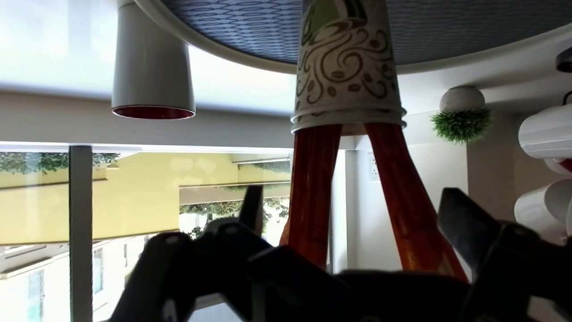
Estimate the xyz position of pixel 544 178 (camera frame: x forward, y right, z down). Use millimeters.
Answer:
(1045, 816, 52)

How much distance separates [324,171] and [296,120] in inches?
1.87

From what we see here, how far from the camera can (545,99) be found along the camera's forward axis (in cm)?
82.3

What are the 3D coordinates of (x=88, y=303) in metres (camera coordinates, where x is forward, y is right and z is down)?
(0.869, -0.528, 0.376)

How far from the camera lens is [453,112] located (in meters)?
0.703

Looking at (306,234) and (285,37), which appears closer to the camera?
(306,234)

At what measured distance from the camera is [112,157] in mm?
997

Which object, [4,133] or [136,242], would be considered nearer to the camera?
[4,133]

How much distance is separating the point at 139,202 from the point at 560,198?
1.070 m

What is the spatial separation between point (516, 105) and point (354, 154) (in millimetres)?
594

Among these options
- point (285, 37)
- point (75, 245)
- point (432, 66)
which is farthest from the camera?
point (75, 245)

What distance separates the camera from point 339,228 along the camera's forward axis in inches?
53.18

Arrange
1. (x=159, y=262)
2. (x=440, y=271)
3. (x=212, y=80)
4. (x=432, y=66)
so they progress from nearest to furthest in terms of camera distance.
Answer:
(x=159, y=262) < (x=440, y=271) < (x=432, y=66) < (x=212, y=80)

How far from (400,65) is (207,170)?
89.4cm

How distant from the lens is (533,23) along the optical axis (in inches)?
13.40

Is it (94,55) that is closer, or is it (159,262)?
(159,262)

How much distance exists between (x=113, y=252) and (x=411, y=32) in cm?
100.2

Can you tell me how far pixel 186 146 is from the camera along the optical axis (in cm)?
89.8

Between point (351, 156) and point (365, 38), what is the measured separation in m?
1.160

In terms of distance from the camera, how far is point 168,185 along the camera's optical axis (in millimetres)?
1132

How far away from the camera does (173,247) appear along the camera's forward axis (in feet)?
0.337

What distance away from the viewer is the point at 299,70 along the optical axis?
24.1cm

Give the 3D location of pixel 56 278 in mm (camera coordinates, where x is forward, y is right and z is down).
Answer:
(906, -641, 322)
